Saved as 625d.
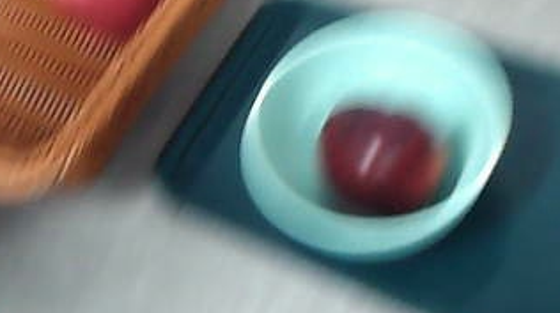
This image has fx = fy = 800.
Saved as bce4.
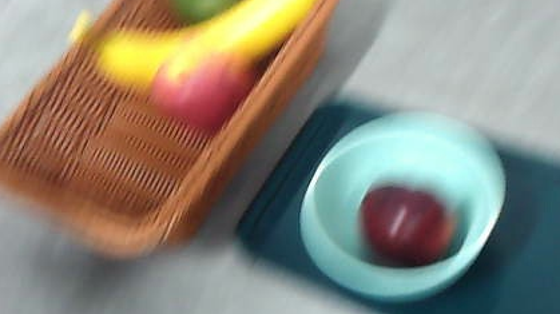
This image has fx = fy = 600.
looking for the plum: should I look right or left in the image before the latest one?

Right

